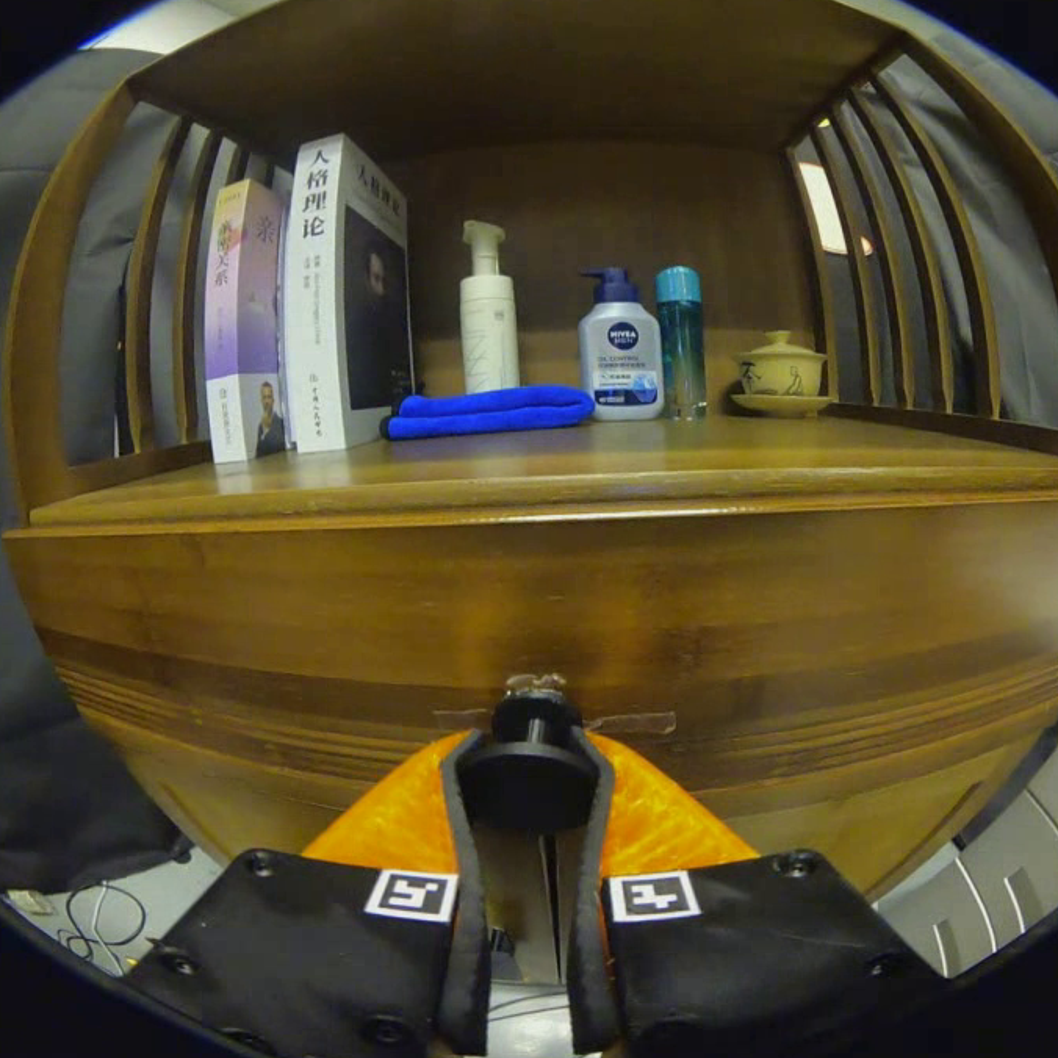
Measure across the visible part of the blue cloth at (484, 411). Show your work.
Real size ≈ 13.3 cm
Opposite edges: (389, 419), (593, 403)
Apparent size = √((593 − 389)² + (419 − 403)²) = 205 px
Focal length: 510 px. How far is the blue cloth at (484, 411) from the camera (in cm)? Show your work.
Depth = focal length × real size / apparent size = 510 × 13.3 / 205 = 33.1 cm
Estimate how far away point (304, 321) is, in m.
0.26
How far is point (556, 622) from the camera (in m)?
0.15
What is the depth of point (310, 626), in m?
0.16
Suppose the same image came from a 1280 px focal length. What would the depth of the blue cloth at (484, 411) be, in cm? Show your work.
Depth = focal length × real size / apparent size = 1280 × 13.3 / 205 = 83.0 cm
